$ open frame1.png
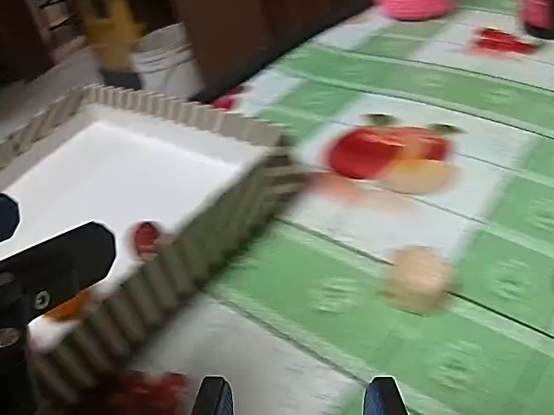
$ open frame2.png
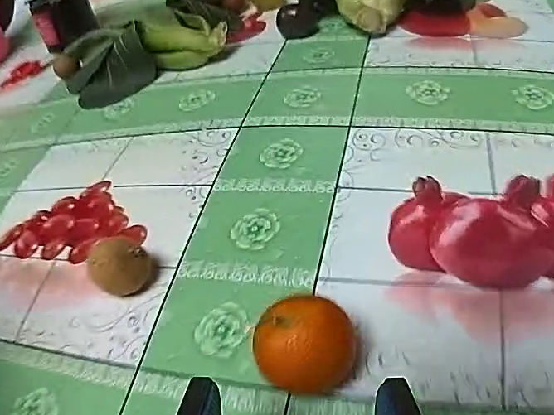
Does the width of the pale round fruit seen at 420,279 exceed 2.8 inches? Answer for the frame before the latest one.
No
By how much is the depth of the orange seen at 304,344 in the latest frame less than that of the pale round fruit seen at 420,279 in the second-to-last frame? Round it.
3 inches
